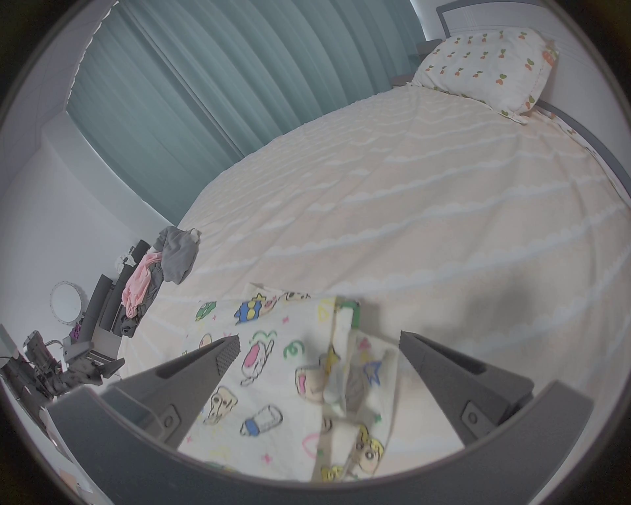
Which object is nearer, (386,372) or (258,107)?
(386,372)

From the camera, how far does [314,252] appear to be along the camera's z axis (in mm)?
237

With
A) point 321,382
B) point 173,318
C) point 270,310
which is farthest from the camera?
point 173,318

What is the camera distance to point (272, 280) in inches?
9.55

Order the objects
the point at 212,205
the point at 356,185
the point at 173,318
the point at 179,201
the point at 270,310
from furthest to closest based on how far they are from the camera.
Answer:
the point at 179,201
the point at 212,205
the point at 173,318
the point at 356,185
the point at 270,310

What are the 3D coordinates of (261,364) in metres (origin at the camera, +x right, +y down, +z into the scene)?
(-0.049, 0.101, 0.134)

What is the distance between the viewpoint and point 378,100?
1.944ft

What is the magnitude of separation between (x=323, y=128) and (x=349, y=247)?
2.137ft

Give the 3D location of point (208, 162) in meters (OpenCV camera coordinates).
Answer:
(-1.015, -0.860, 1.344)

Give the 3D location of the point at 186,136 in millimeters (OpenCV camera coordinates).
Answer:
(-1155, -1041, 1113)

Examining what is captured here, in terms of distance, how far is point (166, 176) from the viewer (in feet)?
4.62

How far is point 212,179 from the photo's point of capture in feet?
4.92

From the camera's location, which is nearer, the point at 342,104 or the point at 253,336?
the point at 253,336

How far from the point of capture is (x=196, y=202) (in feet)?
3.46

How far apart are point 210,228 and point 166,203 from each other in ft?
6.66

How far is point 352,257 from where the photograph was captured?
203 mm

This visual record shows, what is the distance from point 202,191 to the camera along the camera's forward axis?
121.7cm

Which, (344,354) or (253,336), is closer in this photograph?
(344,354)

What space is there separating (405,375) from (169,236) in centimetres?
77.6

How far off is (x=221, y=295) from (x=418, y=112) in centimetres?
65.6

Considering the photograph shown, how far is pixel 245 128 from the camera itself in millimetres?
1125

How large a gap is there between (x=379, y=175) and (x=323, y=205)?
11.2 centimetres

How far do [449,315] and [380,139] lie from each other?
1.287ft
